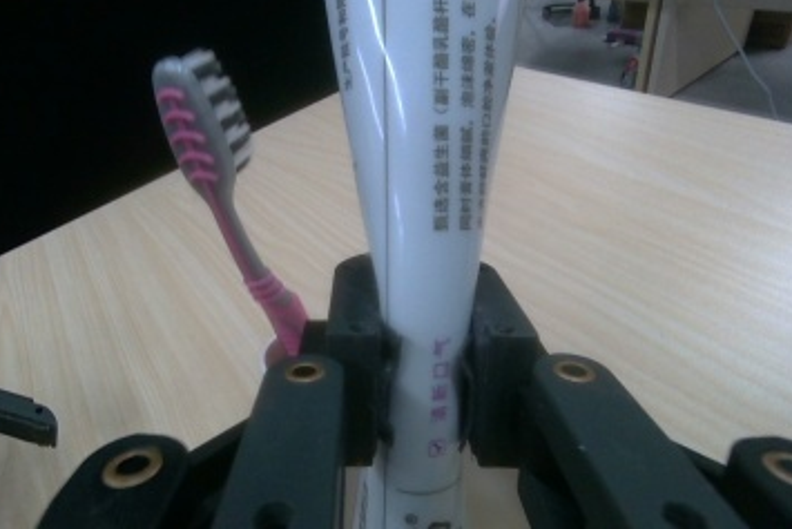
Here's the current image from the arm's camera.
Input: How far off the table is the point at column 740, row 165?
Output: ~0 millimeters
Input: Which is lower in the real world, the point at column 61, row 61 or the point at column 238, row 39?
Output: The point at column 238, row 39
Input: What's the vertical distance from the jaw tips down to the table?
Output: ~135 millimeters
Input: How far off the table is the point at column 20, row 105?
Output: ~91 millimeters
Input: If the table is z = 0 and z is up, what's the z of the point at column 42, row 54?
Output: ~124 millimeters
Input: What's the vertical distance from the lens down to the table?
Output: ~215 millimeters
